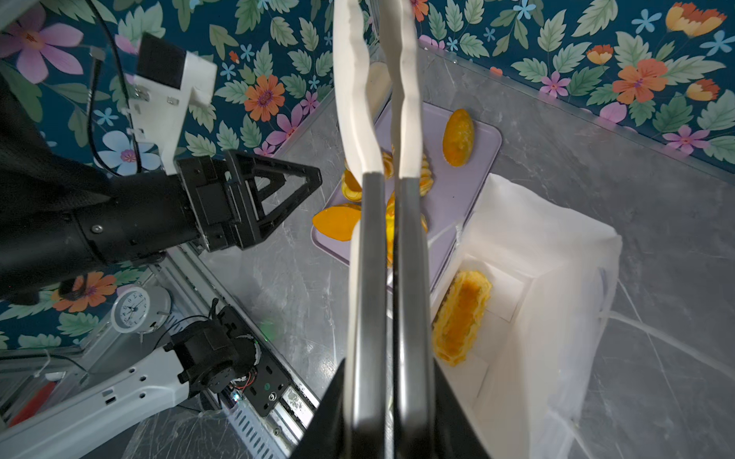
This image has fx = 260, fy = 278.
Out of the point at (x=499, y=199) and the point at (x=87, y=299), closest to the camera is the point at (x=499, y=199).
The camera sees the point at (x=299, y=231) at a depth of 0.57m.
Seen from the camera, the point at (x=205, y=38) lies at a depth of 0.48m.
